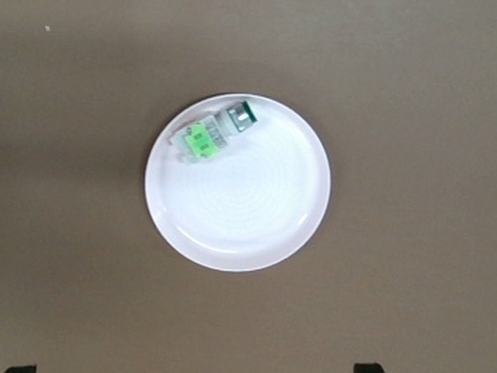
(1) I'm wondering whether the plate @ (x=238, y=210) is less wide than 10 centimeters. Yes or no?
Solution: no
(2) Could you estimate how far the plate @ (x=238, y=210) is from the camera?
Solution: around 55.9 centimeters
